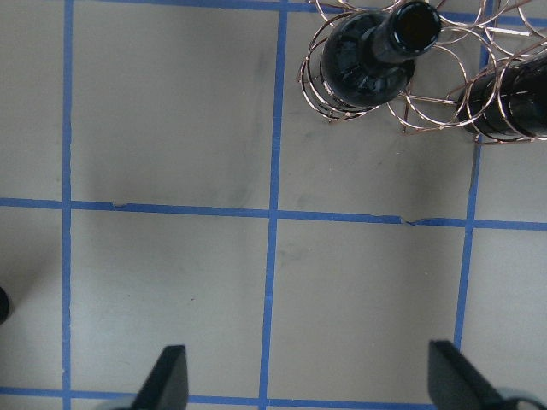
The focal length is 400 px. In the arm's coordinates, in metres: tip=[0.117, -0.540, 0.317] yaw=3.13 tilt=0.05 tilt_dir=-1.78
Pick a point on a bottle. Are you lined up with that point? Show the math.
Bottle: at (371, 50)
Where the gripper would land: (283, 242)
Error right in the picture ≈ 0.053 m
Error up in the picture ≈ 0.154 m
Picture right, in the arm's axes = (cos(yaw), sin(yaw)) = (cos(3.13), sin(3.13)) = (-1.000, 0.012)
Picture up, in the arm's axes = (-sin(yaw), cos(yaw)) = (-0.012, -1.000)
Move = error right × picture right + error up × picture up = 0.053 × (-1.000, 0.012) + 0.154 × (-0.012, -1.000) = (-0.055, -0.153) m
Target = tip + move = (0.117, -0.540) + (-0.055, -0.153) = (0.062, -0.693) m
Distance to move = √((-0.055)² + (-0.153)²) = 0.163 m
Lined up (within 0.02 m)? 0.163 ≥ 0.02, so no
